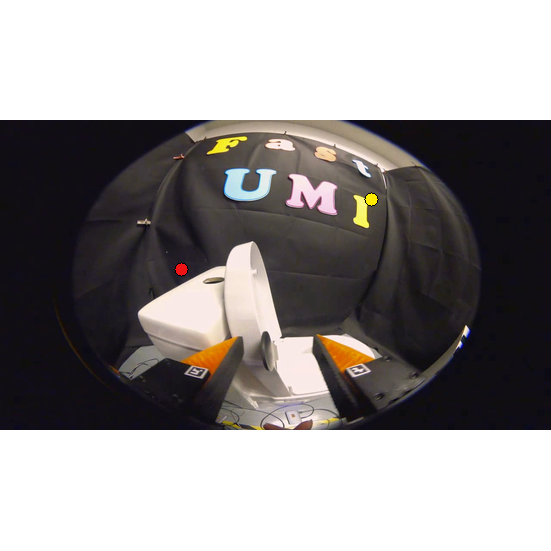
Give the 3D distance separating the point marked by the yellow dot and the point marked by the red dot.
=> Roughly 160.2 centimetres.
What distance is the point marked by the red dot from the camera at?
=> It's about 79.3 centimetres away.
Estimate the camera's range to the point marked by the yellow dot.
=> It's roughly 80.2 centimetres from the lens.
